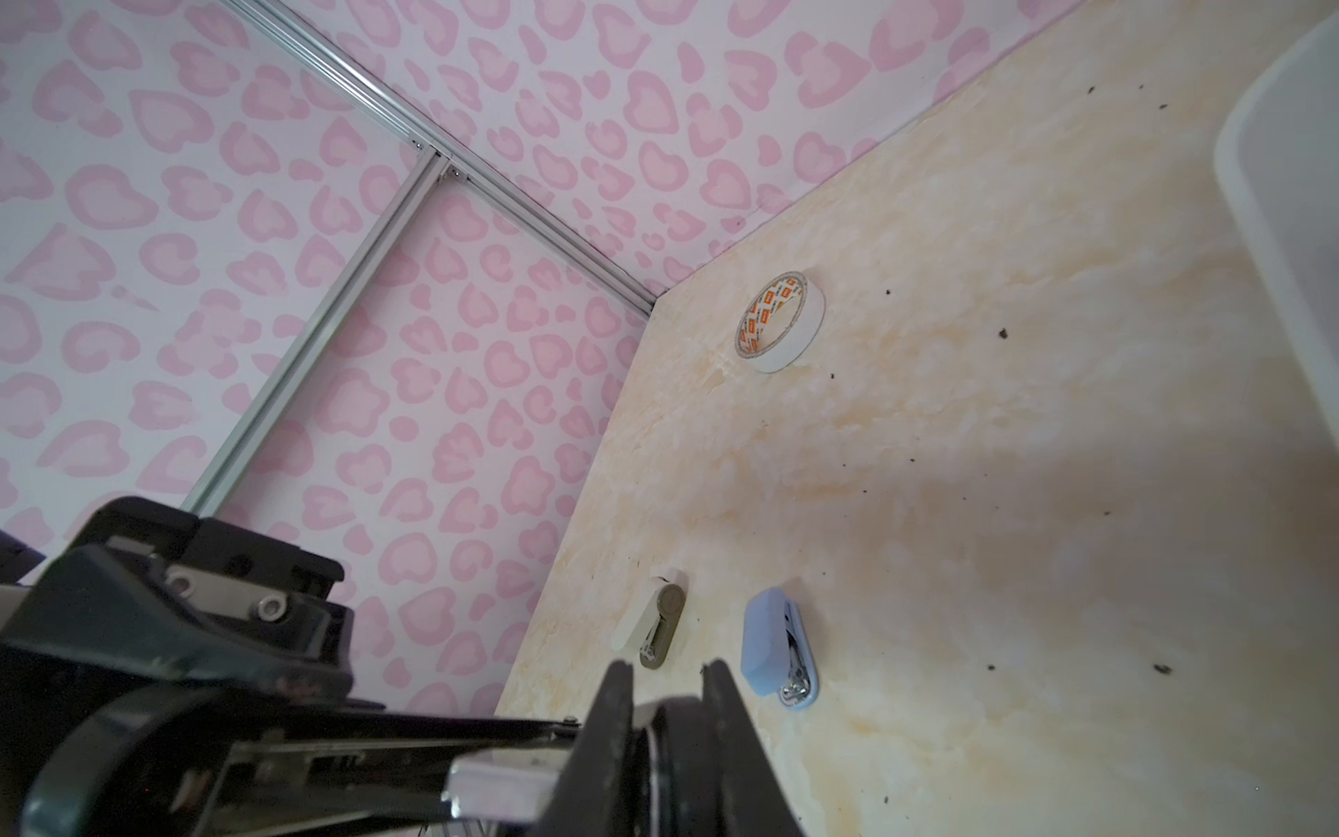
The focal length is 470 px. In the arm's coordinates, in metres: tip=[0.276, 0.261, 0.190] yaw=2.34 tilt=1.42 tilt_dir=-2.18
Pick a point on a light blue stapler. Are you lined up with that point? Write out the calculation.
Light blue stapler: at (778, 653)
Spot straight below the gripper: (1056, 818)
Gap right in the image ≈ -0.087 m
Gap up in the image ≈ 0.079 m
Image right, in the arm's axes = (cos(yaw), sin(yaw)) = (cos(2.34), sin(2.34)) = (-0.696, 0.718)
Image up, in the arm's axes = (-sin(yaw), cos(yaw)) = (-0.718, -0.696)
Move = gap right * image right + gap up * image up = -0.087 * (-0.696, 0.718) + 0.079 * (-0.718, -0.696) = (0.004, -0.117) m
Target = tip + move = (0.276, 0.261) + (0.004, -0.117) = (0.280, 0.144) m
Length of the move = sqrt(0.004^2 + (-0.117)^2) = 0.117 m
Lined up (within 0.02 m)? 0.117 >= 0.02, so no
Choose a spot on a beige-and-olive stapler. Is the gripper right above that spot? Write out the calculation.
Beige-and-olive stapler: at (656, 626)
Spot straight below the gripper: (1056, 818)
Gap right in the image ≈ -0.216 m
Gap up in the image ≈ 0.149 m
Image right, in the arm's axes = (cos(yaw), sin(yaw)) = (cos(2.34), sin(2.34)) = (-0.696, 0.718)
Image up, in the arm's axes = (-sin(yaw), cos(yaw)) = (-0.718, -0.696)
Move = gap right * image right + gap up * image up = -0.216 * (-0.696, 0.718) + 0.149 * (-0.718, -0.696) = (0.043, -0.259) m
Target = tip + move = (0.276, 0.261) + (0.043, -0.259) = (0.319, 0.002) m
Length of the move = sqrt(0.043^2 + (-0.259)^2) = 0.263 m
Lined up (within 0.02 m)? 0.263 >= 0.02, so no
